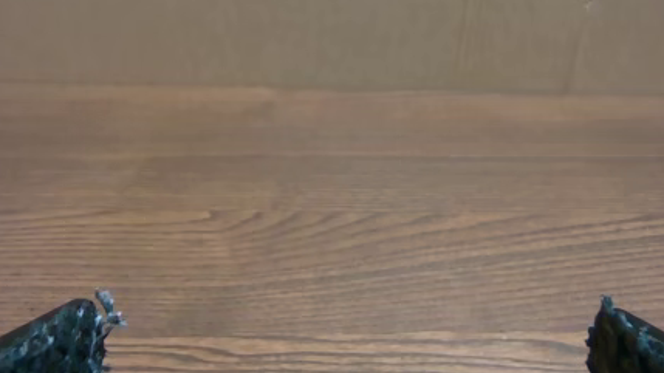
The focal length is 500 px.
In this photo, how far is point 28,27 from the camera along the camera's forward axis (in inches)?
23.08

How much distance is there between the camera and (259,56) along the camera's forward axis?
60.4cm

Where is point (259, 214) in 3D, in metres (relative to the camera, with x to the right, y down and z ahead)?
(-0.057, 0.022, 0.405)

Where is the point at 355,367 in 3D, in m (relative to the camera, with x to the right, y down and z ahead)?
(0.013, 0.102, 0.291)

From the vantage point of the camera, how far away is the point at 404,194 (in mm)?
432

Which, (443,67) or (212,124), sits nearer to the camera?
(212,124)

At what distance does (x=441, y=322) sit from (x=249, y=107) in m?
0.345

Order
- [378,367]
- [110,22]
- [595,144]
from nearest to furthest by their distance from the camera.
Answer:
1. [378,367]
2. [595,144]
3. [110,22]

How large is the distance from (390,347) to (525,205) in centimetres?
19.2

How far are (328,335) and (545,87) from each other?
18.54 inches

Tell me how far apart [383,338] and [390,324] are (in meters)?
0.012

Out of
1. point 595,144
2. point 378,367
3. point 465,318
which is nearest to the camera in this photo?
point 378,367

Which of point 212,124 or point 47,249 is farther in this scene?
point 212,124

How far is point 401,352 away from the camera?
11.75 inches

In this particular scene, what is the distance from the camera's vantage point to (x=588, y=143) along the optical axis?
50.9cm

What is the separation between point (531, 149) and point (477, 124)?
0.218ft

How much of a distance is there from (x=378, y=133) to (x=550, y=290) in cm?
24.1

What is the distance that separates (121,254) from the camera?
0.366 meters

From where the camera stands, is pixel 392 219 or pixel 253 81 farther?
pixel 253 81

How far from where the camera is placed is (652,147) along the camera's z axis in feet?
1.646

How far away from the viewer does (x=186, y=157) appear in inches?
18.73

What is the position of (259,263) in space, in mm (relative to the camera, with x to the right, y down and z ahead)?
(-50, 54, 359)

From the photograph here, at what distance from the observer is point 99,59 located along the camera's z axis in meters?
0.607
